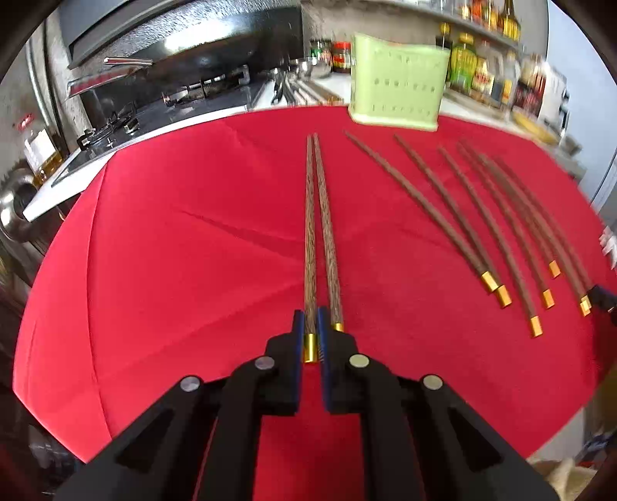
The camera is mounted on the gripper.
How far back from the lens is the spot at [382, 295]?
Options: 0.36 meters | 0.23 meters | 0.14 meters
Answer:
0.14 meters
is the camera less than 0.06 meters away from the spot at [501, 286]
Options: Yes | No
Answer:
No
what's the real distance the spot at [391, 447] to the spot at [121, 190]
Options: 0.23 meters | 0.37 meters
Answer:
0.37 meters
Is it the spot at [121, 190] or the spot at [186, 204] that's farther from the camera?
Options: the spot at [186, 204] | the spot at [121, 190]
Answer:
the spot at [121, 190]
